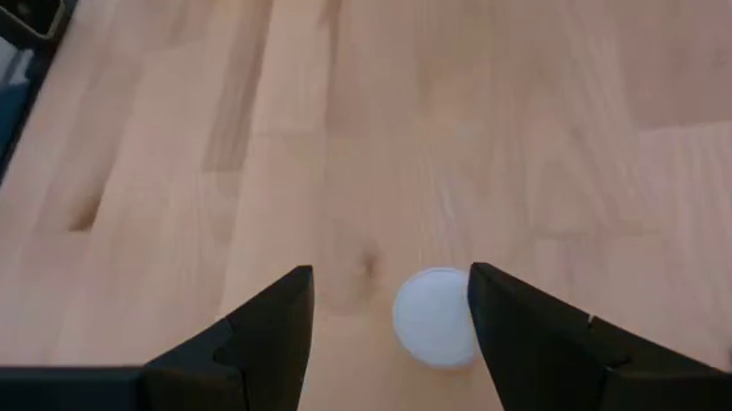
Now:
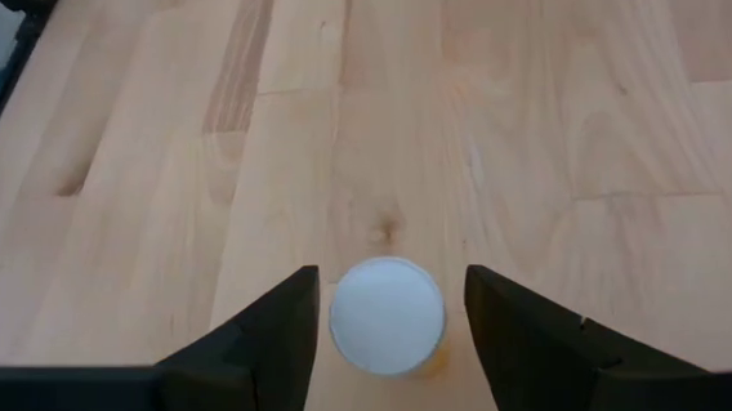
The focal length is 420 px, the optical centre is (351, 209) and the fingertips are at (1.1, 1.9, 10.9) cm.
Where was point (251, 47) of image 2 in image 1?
[245, 88]
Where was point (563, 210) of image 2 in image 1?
[522, 248]
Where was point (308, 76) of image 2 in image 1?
[298, 118]
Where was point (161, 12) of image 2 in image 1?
[162, 51]
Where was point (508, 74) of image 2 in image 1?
[476, 119]
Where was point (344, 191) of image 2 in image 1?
[330, 228]
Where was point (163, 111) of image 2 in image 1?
[165, 149]
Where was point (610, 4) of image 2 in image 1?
[568, 54]
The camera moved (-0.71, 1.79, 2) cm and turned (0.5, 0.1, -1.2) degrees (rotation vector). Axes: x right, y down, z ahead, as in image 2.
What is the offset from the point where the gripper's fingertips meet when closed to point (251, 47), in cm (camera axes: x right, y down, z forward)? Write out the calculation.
Match in image 1: (245, 88)
Lens distortion: small
With the camera's turn undone = (245, 88) rotated by (-0.5, -0.1, 1.2) degrees = (247, 90)
Disparity in y = 90 - 47 = 43 px
Pixels from centre = 90 - 209 = -119 px
Depth = (focal length · move down - pixels from centre · move ahead) / disparity = (420 · 1.79 - (-119) · 2) / 43 = (751.8 - (-238)) / 43 = 989.8 / 43 = 23.0 cm
Right of the camera = (x - centre x) · depth / focal length = (251 - 351) · 23.0 / 420 = -5.5 cm
Down from the camera = (y - centre y) · depth / focal length = (47 - 209) · 23.0 / 420 = -8.9 cm
Offset = (right, down, depth) - fingertips = (-5.5, -8.9, 23.0) - (1.1, 1.9, 10.9) = (-6.6, -10.8, 12.1) cm
Between the fingers? no
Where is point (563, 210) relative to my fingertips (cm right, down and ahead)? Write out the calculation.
Match in image 1: (522, 248)
Lens distortion: small
With the camera's turn undone = (522, 248) rotated by (-0.5, -0.1, 1.2) degrees = (520, 255)
Disparity in y = 255 - 210 = 45 px
Pixels from centre = 255 - 209 = 46 px
Depth = (focal length · move down - pixels from centre · move ahead) / disparity = (420 · 1.79 - 46 · 2) / 45 = (751.8 - 92) / 45 = 659.8 / 45 = 14.7 cm
Right of the camera = (x - centre x) · depth / focal length = (563 - 351) · 14.7 / 420 = 7.4 cm
Down from the camera = (y - centre y) · depth / focal length = (210 - 209) · 14.7 / 420 = 0.0 cm
Offset = (right, down, depth) - fingertips = (7.4, 0.0, 14.7) - (1.1, 1.9, 10.9) = (6.3, -1.9, 3.8) cm
Between the fingers? no
